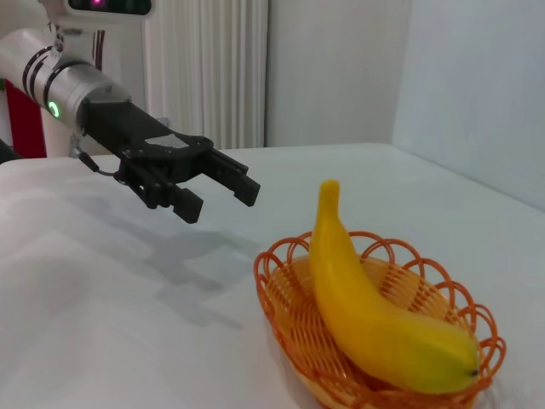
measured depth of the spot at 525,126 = 23.3 in
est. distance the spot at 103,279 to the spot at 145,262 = 1.6 in
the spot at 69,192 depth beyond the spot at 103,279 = 7.2 in
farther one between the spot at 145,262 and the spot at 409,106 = the spot at 409,106
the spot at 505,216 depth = 21.8 in
